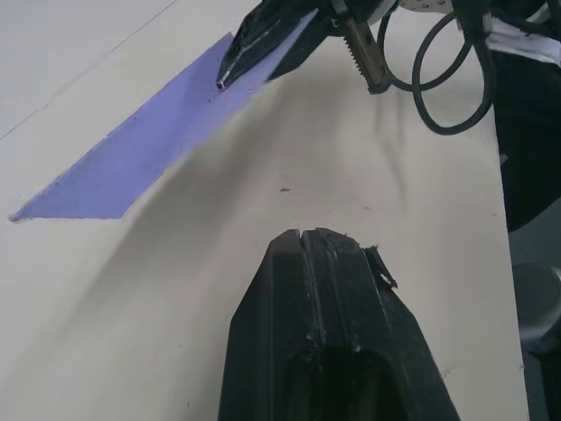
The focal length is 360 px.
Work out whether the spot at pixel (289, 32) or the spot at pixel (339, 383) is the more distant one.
spot at pixel (289, 32)

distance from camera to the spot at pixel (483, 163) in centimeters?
29.5

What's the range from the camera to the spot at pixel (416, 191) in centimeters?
27.0

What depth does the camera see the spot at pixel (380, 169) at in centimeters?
28.3

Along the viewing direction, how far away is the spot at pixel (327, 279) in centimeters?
6.7

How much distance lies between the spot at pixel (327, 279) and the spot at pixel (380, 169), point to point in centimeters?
23.2

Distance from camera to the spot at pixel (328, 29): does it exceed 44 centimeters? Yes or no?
No

